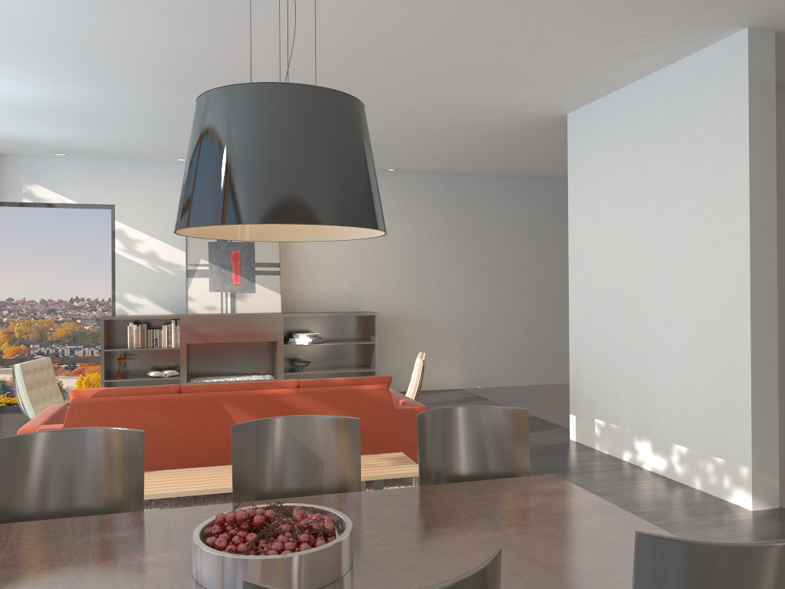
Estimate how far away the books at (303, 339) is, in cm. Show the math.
Opposite edges: (288, 341), (322, 339)
Physical span ≈ 45.1 cm
Apparent span = √((322 - 288)² + (341 - 339)²) = 34 px
Focal length ≈ 680 px
Depth = focal length × physical span / apparent span = 680 × 45.1 / 34 = 902.0 cm
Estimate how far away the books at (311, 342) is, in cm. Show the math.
Opposite edges: (288, 341), (323, 341)
Physical span ≈ 46.2 cm
Apparent span = 323 - 288 = 35 px
Depth = focal length × physical span / apparent span = 680 × 46.2 / 35 = 897.6 cm
